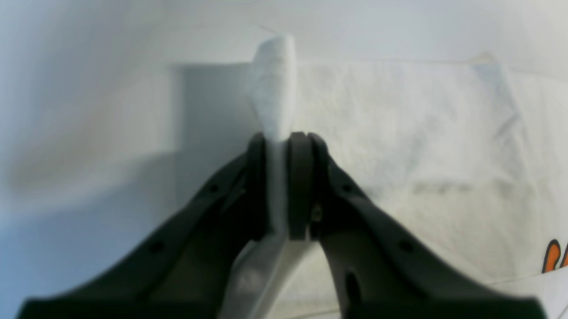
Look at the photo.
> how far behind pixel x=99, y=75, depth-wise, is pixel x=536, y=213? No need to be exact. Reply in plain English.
Pixel x=536, y=213 sits 3 in further back.
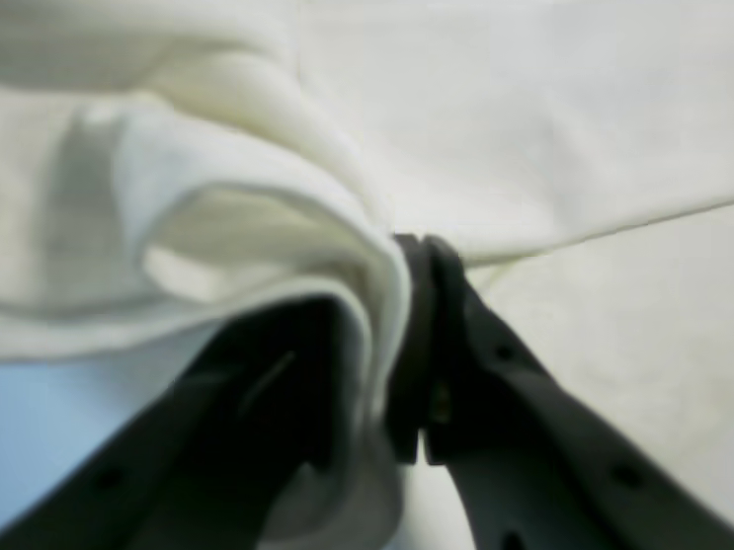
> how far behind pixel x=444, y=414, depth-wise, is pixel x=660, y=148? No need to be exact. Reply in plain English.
Pixel x=660, y=148 sits 4 in further back.
